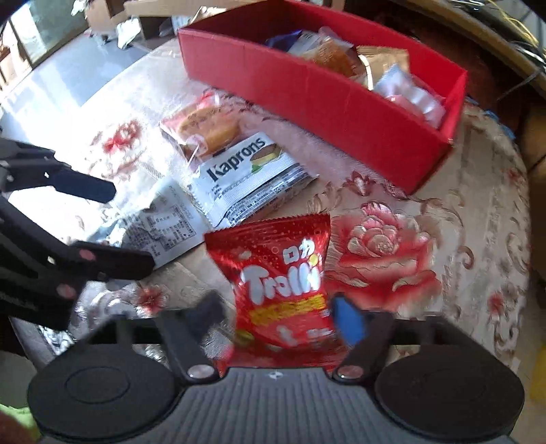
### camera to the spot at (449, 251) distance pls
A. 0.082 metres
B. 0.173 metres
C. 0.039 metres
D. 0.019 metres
B

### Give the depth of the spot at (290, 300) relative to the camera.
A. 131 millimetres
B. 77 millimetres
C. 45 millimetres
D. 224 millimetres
A

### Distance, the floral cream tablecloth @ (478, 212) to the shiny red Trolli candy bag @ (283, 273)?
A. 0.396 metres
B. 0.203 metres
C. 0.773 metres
B

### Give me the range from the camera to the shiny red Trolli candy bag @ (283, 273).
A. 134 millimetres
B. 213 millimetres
A

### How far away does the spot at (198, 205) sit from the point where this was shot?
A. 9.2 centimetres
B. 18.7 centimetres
B

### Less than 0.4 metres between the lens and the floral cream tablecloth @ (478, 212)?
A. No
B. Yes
B

